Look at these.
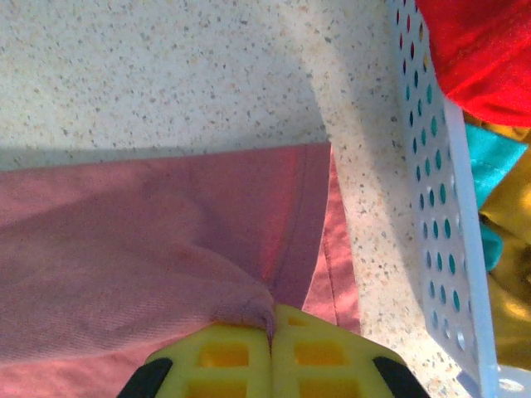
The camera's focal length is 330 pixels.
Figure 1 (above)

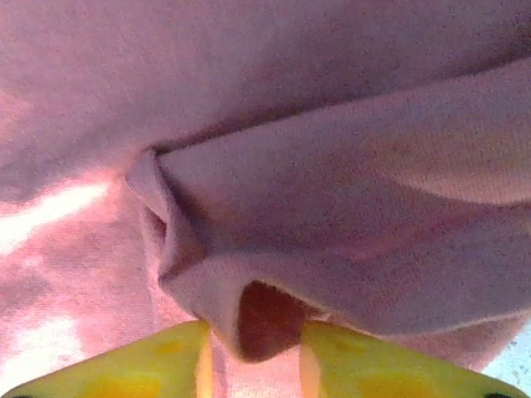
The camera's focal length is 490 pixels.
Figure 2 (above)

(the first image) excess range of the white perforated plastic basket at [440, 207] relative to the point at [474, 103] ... 39 millimeters
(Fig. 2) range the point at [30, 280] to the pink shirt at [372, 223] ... 93 millimeters
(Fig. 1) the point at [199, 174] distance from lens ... 196 millimeters
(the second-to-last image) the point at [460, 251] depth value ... 120 millimeters
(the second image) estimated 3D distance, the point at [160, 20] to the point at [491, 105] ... 68 millimeters
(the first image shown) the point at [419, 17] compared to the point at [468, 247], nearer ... the point at [468, 247]
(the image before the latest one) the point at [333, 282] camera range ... 183 millimeters
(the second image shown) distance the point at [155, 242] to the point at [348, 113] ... 55 millimeters
